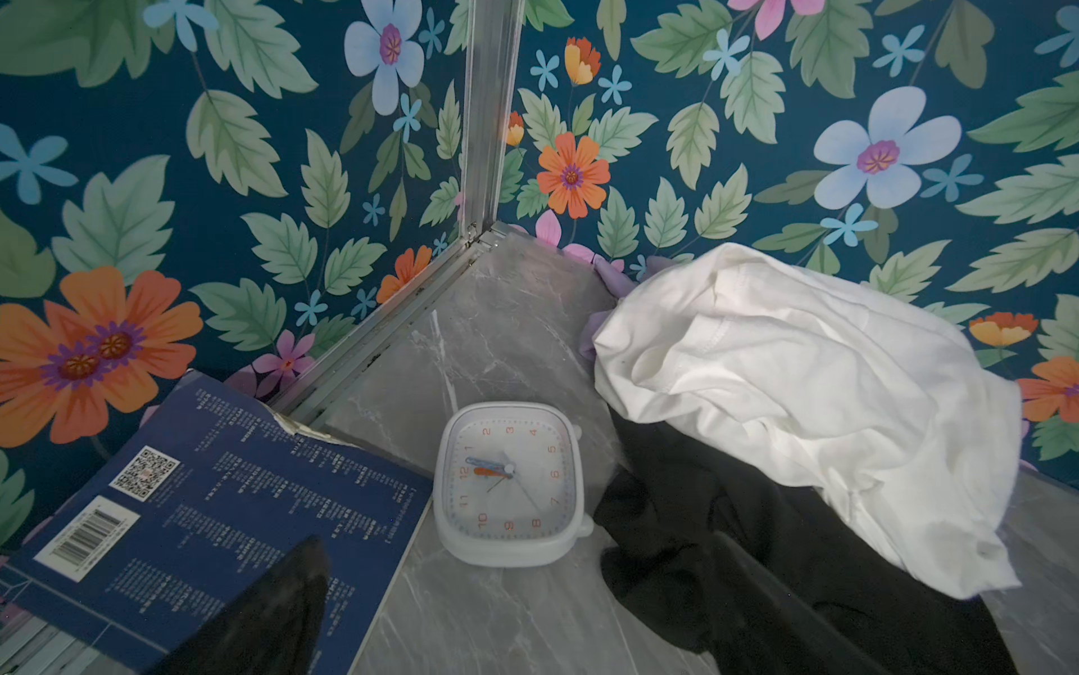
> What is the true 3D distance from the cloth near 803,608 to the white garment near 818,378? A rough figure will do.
About 0.22 meters.
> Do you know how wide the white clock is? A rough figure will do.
About 0.09 meters.
